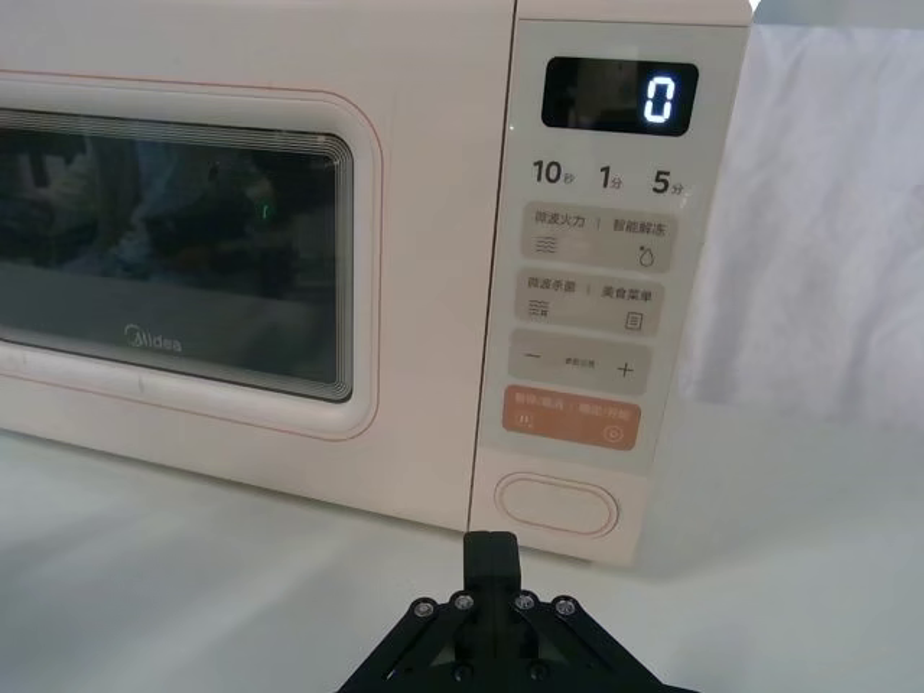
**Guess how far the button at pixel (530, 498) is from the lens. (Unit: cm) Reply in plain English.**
Along the camera's viewing axis, the button at pixel (530, 498) is 27 centimetres out.

